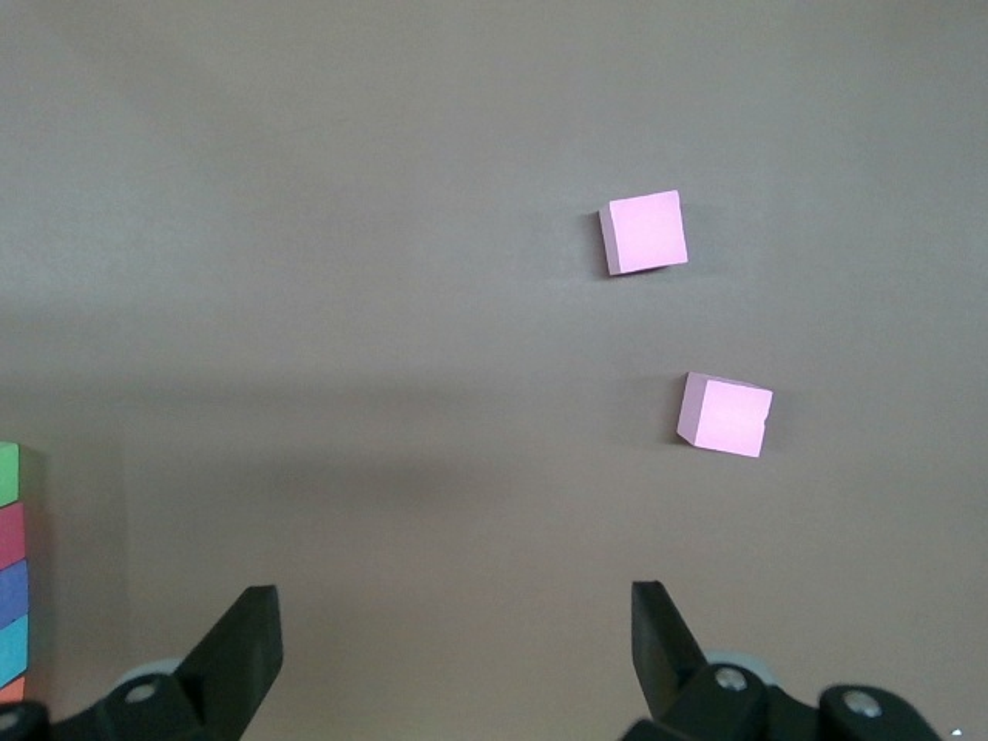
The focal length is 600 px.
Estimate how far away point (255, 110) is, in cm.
56.5
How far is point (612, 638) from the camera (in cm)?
62.0
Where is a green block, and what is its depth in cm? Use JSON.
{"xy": [10, 473], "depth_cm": 59.8}
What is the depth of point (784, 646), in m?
0.62
